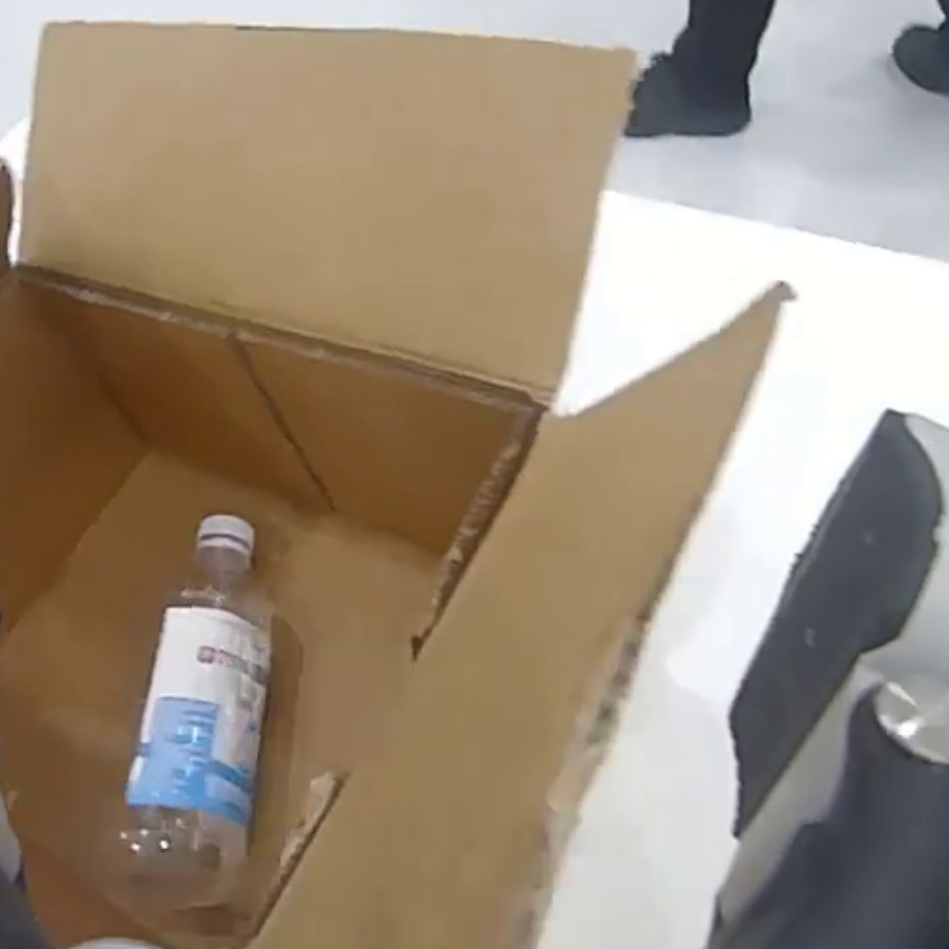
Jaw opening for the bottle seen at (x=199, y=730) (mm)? 54
